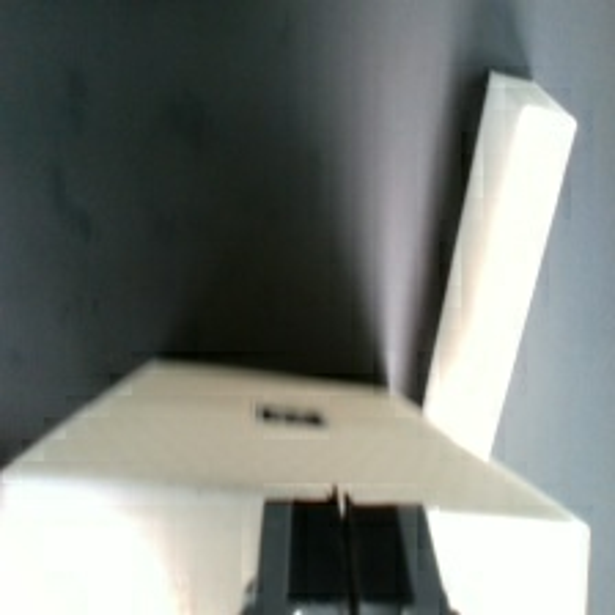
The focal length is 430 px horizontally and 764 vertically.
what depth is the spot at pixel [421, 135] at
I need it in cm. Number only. 18.9
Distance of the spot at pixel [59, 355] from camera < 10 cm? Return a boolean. False
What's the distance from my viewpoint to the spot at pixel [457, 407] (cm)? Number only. 20.1
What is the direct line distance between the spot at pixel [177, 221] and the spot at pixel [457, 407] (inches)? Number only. 5.3
